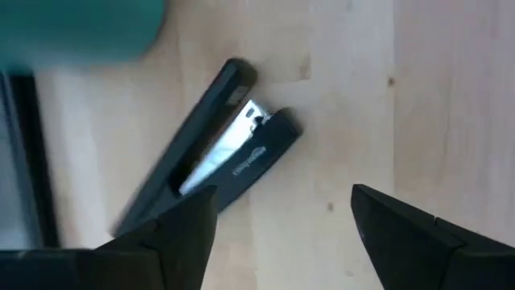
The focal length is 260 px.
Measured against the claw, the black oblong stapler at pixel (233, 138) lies left.
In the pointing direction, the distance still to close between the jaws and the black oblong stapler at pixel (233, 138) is 5 cm.
